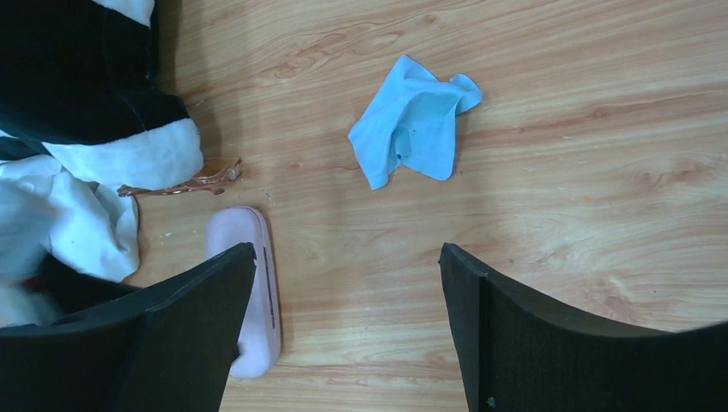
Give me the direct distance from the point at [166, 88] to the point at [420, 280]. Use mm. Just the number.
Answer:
358
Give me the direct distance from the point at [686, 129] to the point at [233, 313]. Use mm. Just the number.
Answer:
320
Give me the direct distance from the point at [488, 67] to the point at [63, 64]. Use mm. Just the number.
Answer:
355
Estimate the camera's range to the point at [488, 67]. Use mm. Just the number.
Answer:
308
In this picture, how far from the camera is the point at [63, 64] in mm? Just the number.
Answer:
305
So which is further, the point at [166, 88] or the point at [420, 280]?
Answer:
point at [166, 88]
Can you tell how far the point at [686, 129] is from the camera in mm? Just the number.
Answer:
260
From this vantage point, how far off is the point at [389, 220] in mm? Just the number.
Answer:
331
